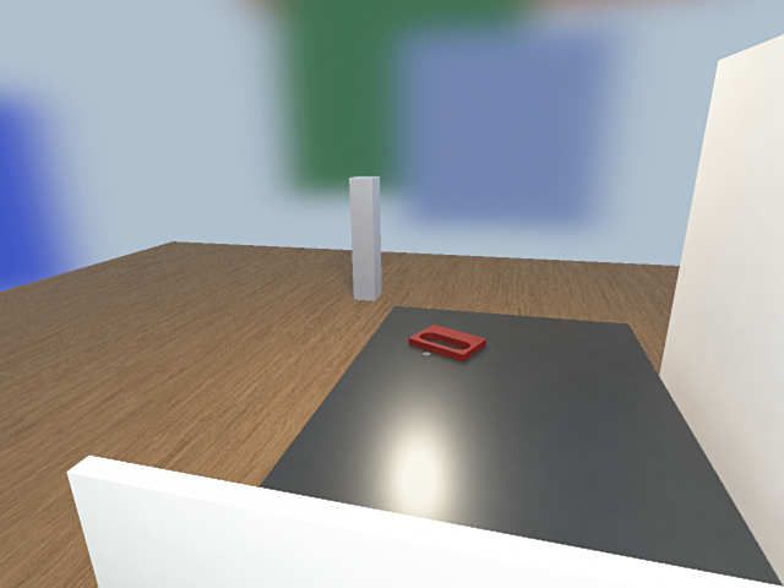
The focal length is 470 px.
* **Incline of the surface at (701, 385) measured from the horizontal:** 90 deg
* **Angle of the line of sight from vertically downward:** 72 deg
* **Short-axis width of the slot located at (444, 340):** 4.8 centimetres
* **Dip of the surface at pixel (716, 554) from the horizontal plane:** 0 deg
